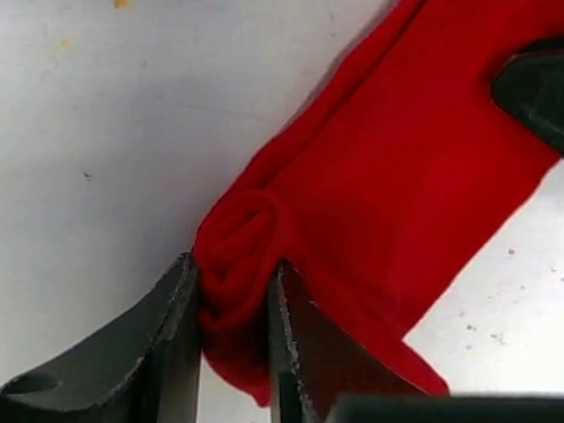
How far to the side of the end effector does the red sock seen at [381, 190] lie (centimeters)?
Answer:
About 3.7 centimeters to the right.
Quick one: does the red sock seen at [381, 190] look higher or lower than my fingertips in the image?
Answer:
The red sock seen at [381, 190] is higher in the image.
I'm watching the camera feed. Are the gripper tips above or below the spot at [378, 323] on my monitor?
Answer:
In the picture, the gripper tips are above the spot at [378, 323].
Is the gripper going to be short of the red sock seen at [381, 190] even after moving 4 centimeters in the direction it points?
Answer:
No.
